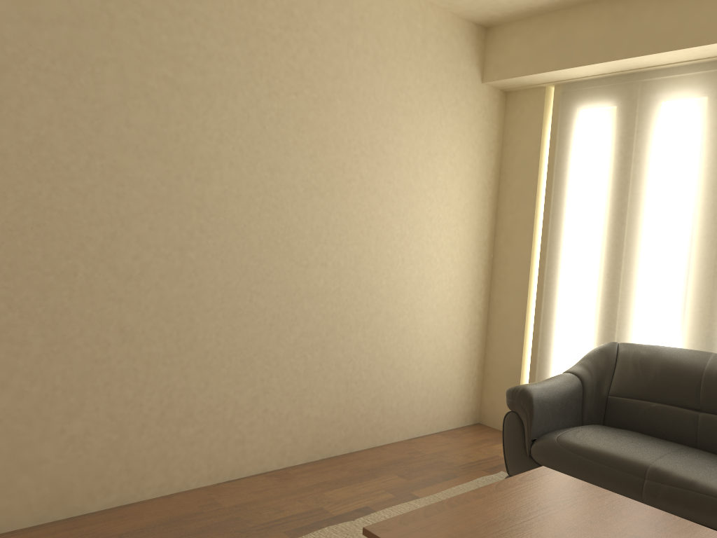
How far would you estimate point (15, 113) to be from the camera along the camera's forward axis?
263 centimetres

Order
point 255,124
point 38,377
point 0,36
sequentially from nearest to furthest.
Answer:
point 0,36, point 38,377, point 255,124

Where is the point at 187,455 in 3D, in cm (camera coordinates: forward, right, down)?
(330, -91, 99)

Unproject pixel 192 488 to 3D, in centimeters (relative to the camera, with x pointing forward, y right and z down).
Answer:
(334, -89, 118)

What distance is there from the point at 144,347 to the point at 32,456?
67 centimetres

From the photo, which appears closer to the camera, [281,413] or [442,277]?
[281,413]

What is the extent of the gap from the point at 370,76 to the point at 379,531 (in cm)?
278

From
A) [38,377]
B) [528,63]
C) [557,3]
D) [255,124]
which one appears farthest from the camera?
[528,63]

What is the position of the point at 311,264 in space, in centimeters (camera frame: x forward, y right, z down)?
(372, -28, -3)

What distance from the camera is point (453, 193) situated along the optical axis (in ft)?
14.7

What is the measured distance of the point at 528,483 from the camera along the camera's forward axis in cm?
249

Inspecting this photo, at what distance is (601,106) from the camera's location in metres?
4.18

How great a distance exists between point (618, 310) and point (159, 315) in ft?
9.40

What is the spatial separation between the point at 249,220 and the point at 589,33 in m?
2.47

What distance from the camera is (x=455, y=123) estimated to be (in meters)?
4.44

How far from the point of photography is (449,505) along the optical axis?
87.8 inches

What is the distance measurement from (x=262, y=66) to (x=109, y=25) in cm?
82

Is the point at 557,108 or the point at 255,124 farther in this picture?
the point at 557,108

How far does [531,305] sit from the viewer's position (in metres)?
4.66

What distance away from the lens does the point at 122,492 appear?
3.08 m

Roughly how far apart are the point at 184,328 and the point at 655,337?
2840mm

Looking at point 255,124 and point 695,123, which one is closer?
point 255,124

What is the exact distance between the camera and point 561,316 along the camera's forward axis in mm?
4381
